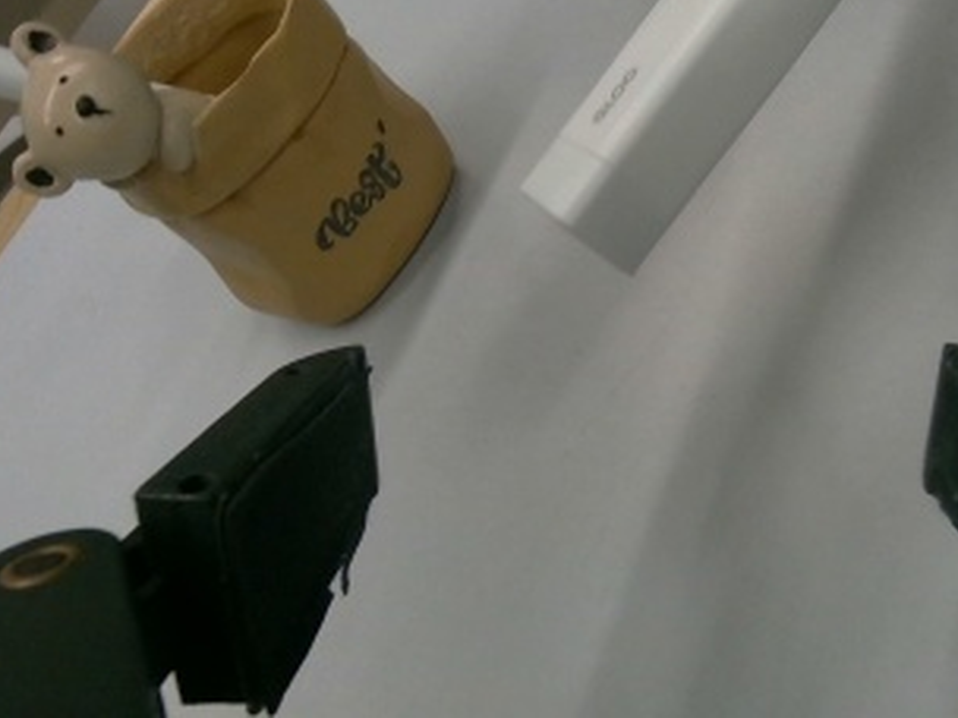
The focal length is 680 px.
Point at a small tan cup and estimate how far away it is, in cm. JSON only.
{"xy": [304, 199], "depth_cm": 18.3}
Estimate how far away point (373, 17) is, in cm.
29.4
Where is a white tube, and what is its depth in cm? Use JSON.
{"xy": [735, 17], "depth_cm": 10.2}
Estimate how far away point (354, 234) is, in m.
0.197
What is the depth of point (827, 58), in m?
0.193
